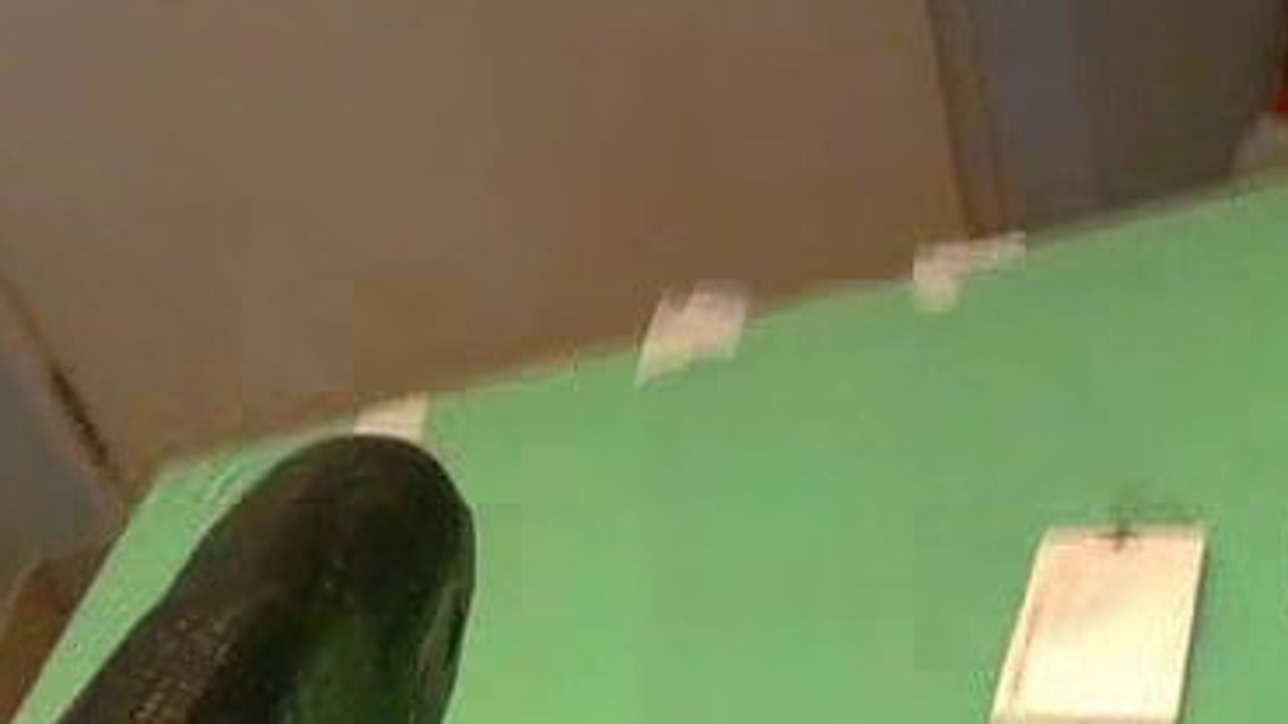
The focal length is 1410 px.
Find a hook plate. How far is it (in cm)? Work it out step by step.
Position in the image: (1104, 631)
Endpoints: (1017, 622), (1195, 630)
Size in pixels = √((1195 − 1017)² + (630 − 622)²) = 178 px
Real size ≈ 4.7 cm
Distance = focal length × real size ÷ size in pixels = 1410 × 4.7 ÷ 178 = 37.2 cm
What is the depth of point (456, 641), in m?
0.100
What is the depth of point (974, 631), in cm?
39.5
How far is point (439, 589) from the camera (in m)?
0.095
